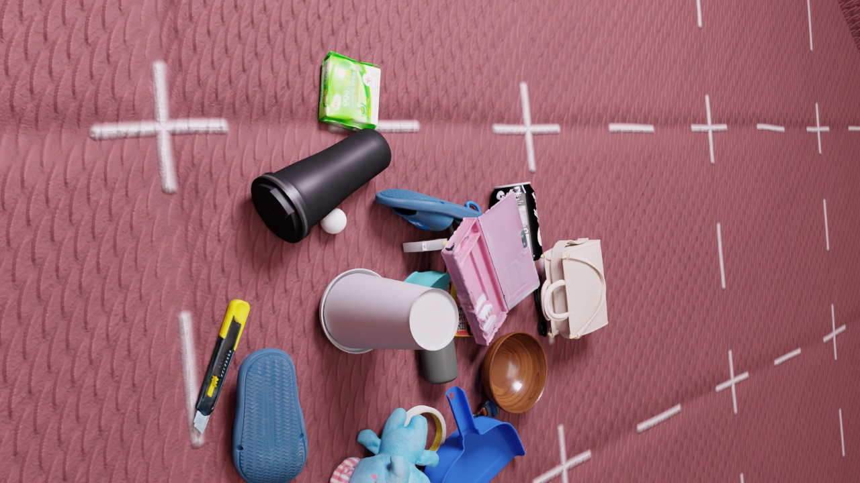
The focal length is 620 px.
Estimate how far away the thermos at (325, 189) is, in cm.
91.4
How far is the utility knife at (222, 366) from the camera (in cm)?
85.0
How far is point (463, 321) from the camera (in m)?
1.093
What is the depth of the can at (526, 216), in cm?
115.7
